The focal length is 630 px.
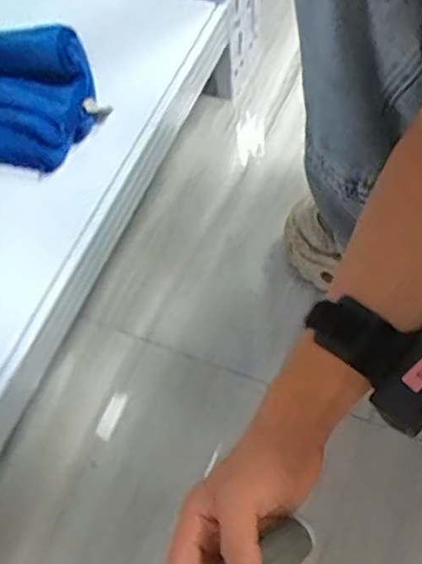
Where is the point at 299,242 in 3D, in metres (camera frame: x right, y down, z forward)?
(0.097, -0.043, 0.695)

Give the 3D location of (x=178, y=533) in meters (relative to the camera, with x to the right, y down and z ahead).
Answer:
(-0.020, 0.150, 0.365)

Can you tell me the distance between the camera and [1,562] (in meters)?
0.588

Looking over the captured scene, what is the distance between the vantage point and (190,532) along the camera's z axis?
363mm

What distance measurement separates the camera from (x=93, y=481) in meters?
0.631

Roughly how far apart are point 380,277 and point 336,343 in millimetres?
48

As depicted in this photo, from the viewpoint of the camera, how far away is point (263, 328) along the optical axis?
27.58 inches

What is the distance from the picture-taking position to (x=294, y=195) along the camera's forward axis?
2.568ft

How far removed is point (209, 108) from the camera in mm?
828

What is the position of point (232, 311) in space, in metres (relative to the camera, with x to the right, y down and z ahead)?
(0.025, 0.035, 0.721)

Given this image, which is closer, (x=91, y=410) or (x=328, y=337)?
(x=328, y=337)

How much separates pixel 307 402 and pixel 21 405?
0.981ft

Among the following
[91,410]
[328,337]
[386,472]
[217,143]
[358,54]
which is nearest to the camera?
[328,337]

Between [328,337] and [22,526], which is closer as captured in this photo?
[328,337]

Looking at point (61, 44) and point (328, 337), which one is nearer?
point (328, 337)

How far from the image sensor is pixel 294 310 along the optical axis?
2.291 ft

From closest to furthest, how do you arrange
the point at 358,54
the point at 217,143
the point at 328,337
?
the point at 328,337 → the point at 358,54 → the point at 217,143

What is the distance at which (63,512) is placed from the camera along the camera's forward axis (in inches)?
24.11

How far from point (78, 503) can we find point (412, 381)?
393 mm

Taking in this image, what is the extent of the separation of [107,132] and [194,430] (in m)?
0.322

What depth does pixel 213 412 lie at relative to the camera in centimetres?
65.6

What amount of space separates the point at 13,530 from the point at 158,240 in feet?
1.160
